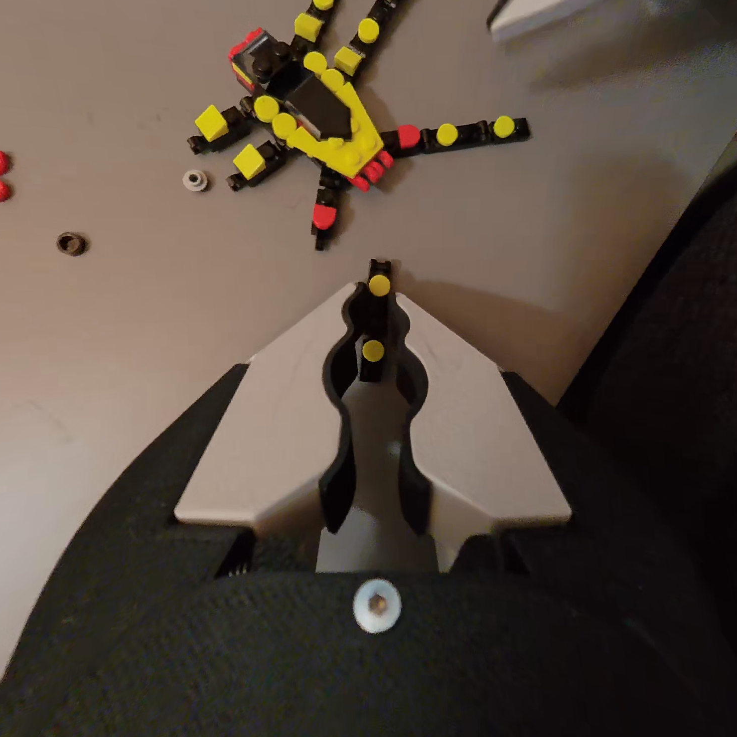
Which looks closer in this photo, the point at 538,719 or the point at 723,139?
the point at 538,719

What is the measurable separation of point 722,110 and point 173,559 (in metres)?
0.271

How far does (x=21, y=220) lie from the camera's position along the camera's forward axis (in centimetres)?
13.9

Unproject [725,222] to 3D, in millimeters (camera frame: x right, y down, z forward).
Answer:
(150, -62, 157)

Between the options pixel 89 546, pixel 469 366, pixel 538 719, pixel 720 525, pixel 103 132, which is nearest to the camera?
pixel 538 719

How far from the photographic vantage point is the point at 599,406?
155mm

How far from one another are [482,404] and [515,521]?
0.026m

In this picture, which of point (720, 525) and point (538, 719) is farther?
point (720, 525)

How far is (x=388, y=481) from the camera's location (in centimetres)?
15.7

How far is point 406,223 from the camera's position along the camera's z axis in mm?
156

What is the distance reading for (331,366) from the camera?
3.87 inches

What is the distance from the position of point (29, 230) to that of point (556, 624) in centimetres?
18.2

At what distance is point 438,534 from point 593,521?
0.027 m

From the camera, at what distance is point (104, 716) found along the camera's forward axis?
4.6 cm

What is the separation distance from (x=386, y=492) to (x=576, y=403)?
85mm

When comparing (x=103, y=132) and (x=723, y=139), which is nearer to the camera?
(x=103, y=132)

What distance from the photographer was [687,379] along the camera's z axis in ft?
0.457

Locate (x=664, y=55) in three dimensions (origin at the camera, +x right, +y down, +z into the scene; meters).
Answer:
(0.139, -0.147, 0.169)

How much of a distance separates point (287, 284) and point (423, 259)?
0.054 metres

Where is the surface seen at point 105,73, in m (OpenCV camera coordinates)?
(-0.095, -0.108, 0.140)

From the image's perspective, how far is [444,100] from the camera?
15.6cm

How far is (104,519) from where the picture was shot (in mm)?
68

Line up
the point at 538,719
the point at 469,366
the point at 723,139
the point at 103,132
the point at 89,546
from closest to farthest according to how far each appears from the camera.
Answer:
the point at 538,719
the point at 89,546
the point at 469,366
the point at 103,132
the point at 723,139
